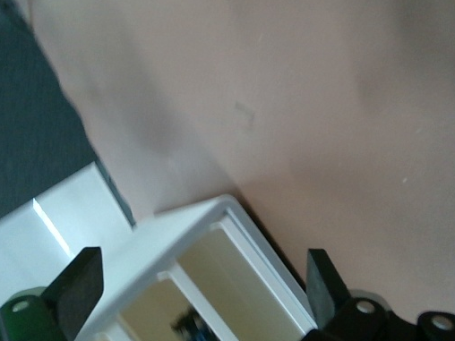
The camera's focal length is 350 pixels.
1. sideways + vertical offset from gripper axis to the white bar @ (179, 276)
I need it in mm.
Shift 32 millimetres to the left and 75 millimetres down.
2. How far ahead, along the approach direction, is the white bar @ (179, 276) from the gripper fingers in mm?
I'd say 137 millimetres.
